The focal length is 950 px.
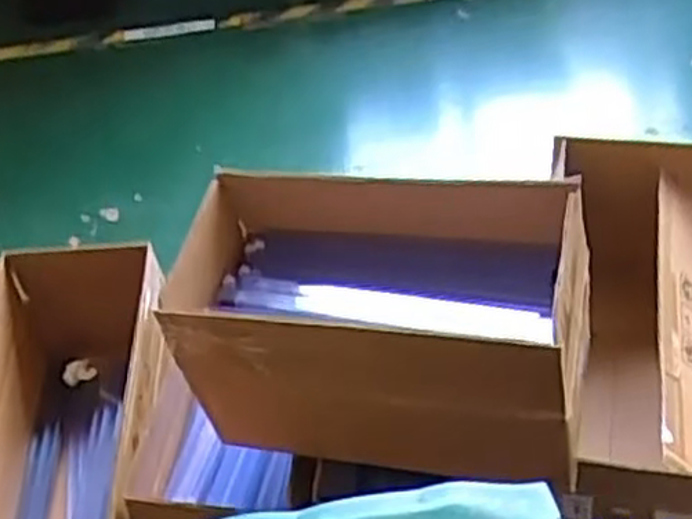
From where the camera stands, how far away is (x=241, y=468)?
1327 mm

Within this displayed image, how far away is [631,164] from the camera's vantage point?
1.62 meters

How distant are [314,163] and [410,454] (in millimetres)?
1419

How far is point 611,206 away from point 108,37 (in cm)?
151.0

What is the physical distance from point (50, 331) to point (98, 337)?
0.09 m

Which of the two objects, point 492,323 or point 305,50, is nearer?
point 492,323

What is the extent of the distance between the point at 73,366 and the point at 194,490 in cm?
43.5

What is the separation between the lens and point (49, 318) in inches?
66.53

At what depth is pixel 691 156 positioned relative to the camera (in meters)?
1.63

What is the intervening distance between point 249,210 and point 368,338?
0.32 metres

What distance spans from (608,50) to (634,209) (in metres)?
1.04

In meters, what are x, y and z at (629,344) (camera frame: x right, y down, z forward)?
(0.497, 0.149, 1.669)

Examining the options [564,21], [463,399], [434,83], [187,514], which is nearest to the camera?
[463,399]

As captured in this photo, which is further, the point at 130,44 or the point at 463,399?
the point at 130,44

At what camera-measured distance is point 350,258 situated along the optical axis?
1.29 meters

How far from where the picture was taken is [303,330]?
3.501 feet

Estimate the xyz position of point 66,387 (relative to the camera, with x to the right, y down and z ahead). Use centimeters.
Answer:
(-49.4, 22.6, 169.6)

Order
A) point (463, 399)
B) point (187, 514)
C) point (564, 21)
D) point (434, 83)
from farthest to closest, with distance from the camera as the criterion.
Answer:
1. point (564, 21)
2. point (434, 83)
3. point (187, 514)
4. point (463, 399)

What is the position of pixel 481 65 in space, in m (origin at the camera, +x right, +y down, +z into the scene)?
(0.349, -0.500, 2.457)

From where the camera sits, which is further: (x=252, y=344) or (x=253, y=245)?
(x=253, y=245)

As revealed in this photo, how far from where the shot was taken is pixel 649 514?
52.70 inches

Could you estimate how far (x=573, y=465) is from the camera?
1.21 m

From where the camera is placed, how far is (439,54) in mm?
2365
